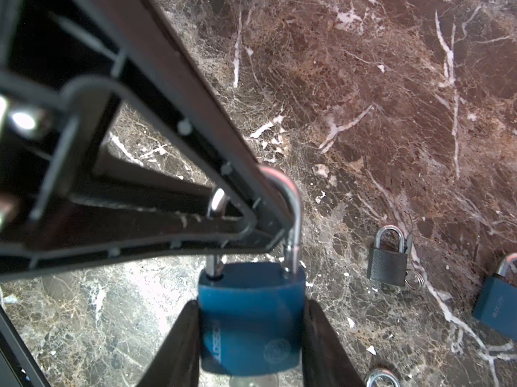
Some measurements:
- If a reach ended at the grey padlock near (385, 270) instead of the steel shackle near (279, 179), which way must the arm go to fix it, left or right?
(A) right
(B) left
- B
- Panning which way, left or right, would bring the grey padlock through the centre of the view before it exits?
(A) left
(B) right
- B
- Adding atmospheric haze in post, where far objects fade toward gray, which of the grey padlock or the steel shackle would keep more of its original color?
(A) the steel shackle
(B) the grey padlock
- A
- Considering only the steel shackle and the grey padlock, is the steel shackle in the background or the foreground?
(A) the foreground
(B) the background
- A
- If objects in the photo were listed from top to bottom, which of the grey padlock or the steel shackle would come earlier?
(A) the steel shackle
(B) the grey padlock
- A
